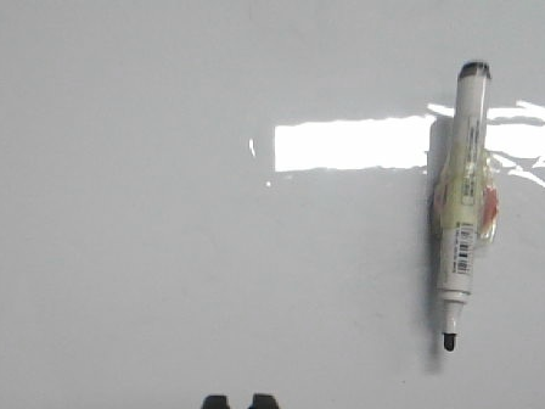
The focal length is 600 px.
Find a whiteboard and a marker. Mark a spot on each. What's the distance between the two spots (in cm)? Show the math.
Whiteboard: at (91, 237), depth ≈ 29.9 cm
Marker: at (462, 177), depth ≈ 27.9 cm
Gap in the image plane ≈ 17.9 cm
Depth gap = 29.9 − 27.9 = 2.0 cm
Total distance = √(gap in the image plane² + depth gap²) = √(17.9² + 2.0²) = 18.0 cm
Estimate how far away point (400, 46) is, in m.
0.327
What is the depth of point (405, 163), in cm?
30.9
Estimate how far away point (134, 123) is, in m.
0.316
